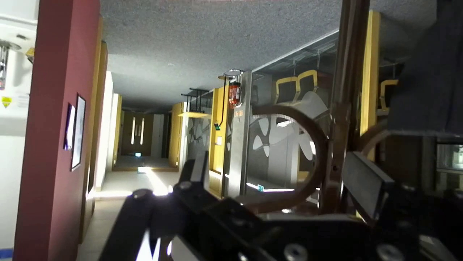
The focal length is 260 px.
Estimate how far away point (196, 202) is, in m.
0.10
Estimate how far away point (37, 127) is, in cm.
164.6
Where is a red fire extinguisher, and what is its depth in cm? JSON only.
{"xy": [233, 85], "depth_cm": 585.9}
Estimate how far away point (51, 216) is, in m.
1.71
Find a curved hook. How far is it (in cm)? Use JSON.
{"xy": [270, 201], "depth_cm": 40.3}
